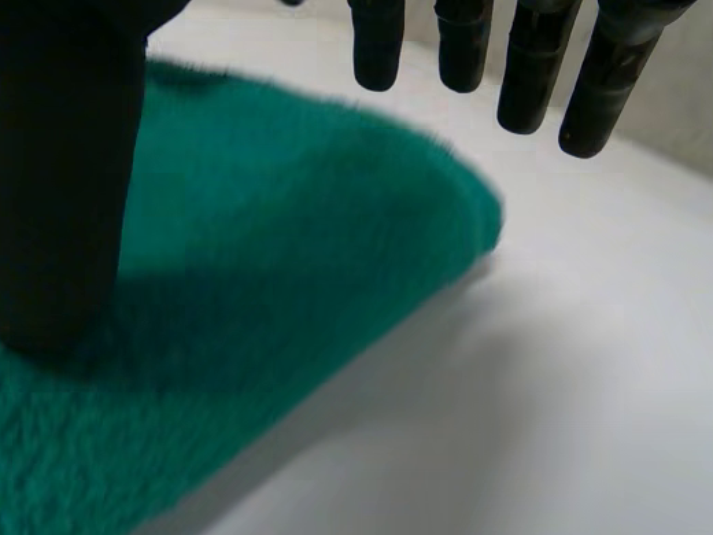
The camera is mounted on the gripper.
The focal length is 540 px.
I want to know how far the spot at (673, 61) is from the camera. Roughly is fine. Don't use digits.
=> fifty-six centimetres
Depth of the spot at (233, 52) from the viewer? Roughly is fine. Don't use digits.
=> fifty-six centimetres
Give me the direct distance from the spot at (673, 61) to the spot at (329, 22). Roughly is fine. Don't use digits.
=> forty-seven centimetres
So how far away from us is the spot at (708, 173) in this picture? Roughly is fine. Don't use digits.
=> fifty-six centimetres
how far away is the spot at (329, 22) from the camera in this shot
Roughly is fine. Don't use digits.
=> eighty centimetres
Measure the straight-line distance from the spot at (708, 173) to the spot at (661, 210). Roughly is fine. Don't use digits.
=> sixteen centimetres
